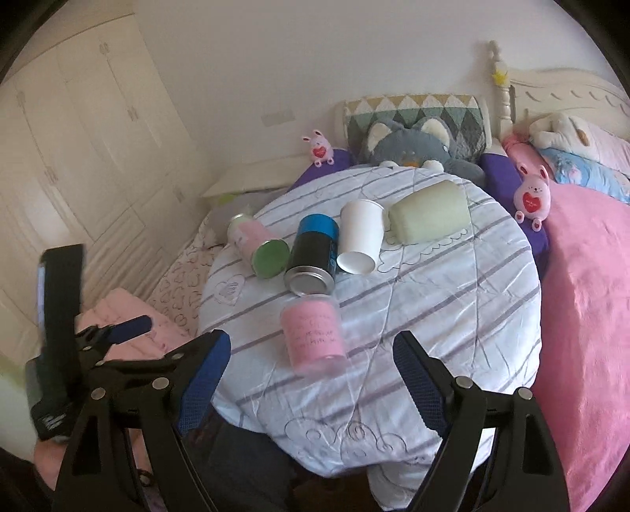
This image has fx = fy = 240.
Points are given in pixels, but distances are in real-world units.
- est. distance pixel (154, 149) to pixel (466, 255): 215.3 centimetres
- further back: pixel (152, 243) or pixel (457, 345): Pixel (152, 243)
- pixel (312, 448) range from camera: 21.8 centimetres
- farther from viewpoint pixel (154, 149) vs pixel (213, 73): Pixel (154, 149)
